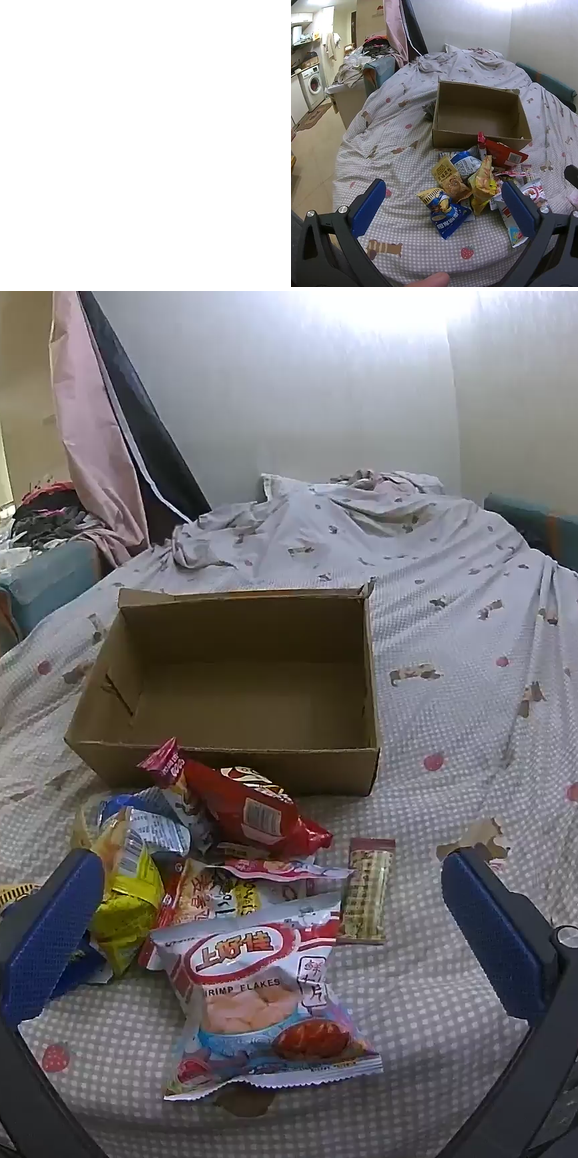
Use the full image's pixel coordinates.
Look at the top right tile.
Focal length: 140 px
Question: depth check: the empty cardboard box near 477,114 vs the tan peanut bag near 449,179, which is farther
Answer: The empty cardboard box

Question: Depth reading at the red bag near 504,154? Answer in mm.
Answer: 283 mm

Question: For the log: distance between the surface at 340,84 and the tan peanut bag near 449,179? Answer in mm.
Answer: 901 mm

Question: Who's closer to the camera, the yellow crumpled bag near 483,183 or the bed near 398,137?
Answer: The yellow crumpled bag

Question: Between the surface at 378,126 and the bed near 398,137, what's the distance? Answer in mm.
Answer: 114 mm

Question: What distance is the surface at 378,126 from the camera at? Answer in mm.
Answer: 473 mm

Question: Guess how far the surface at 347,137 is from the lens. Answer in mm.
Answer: 411 mm

